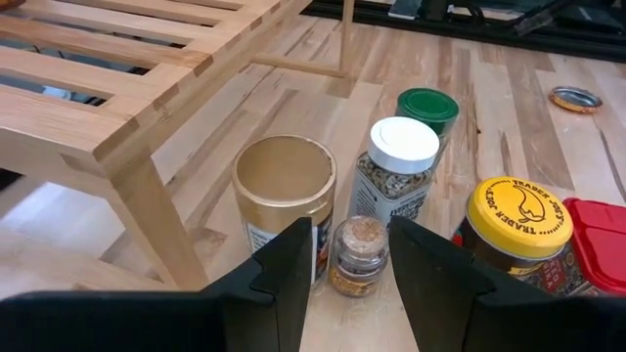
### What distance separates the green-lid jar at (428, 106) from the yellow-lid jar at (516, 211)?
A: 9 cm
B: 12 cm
B

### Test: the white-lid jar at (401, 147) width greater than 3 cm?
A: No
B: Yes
B

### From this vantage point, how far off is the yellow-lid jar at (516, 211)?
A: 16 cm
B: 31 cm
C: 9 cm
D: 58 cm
A

